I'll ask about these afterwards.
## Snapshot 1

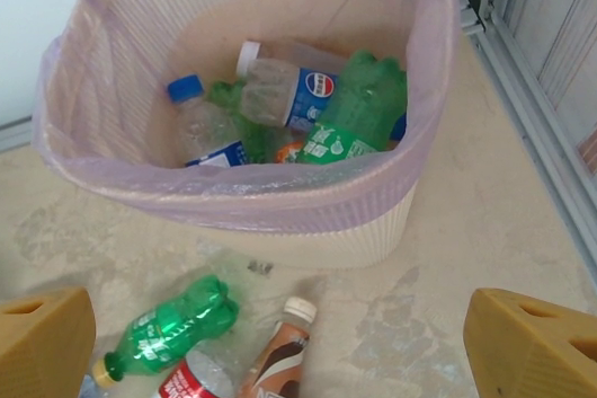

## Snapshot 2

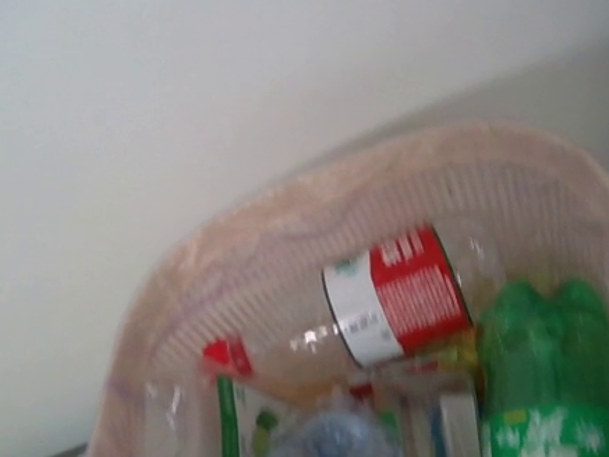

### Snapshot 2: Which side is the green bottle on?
Right.

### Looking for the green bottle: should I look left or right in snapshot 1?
Left.

